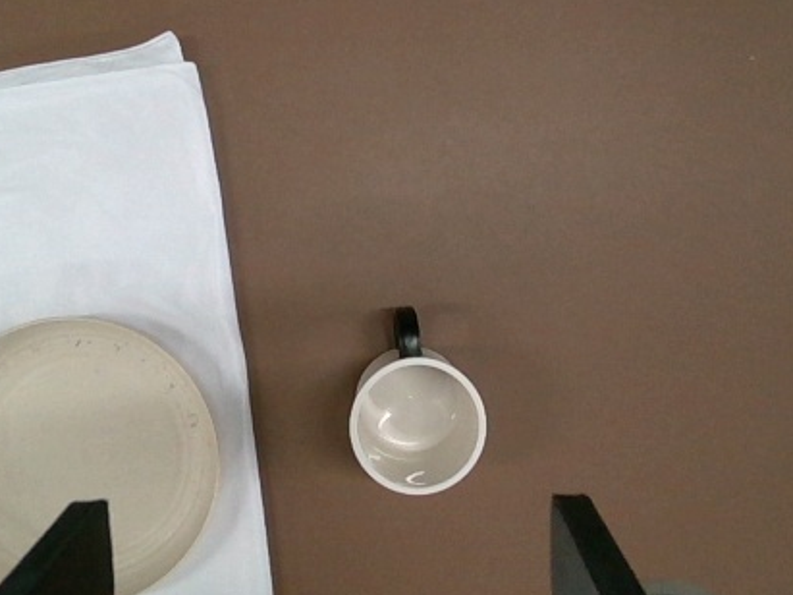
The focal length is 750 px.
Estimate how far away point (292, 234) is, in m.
0.60
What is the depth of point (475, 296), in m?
0.60
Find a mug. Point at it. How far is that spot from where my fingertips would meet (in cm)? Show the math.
Where the fingertips would meet: pixel (331, 510), depth ≈ 16.4 cm
Mug: pixel (419, 425), depth ≈ 60.0 cm
Ahead = object depth - fingertip depth = 60.0 - 16.4 = 43.6 cm
Right of the fingertips ≈ 4.2 cm
Down from the fingertips ≈ 9.1 cm
Total distance = √(ahead² + right² + down²) = √(43.6² + 4.2² + 9.1²) = 44.7 cm
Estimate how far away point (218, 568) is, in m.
0.59
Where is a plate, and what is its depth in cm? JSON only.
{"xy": [70, 454], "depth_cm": 58.3}
